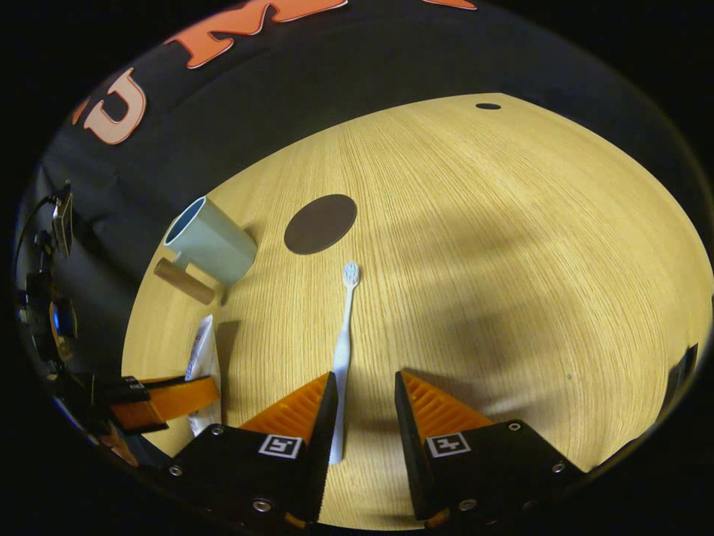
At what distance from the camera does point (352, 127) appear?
Maybe 16.0 in.

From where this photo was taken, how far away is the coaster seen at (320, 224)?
Roughly 9.8 in.

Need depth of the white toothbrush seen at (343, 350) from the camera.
Close to 6.1 in.

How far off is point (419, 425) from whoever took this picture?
Point (419, 425) sits about 3.1 in away.

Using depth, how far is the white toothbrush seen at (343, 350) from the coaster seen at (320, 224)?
Roughly 6.0 in.

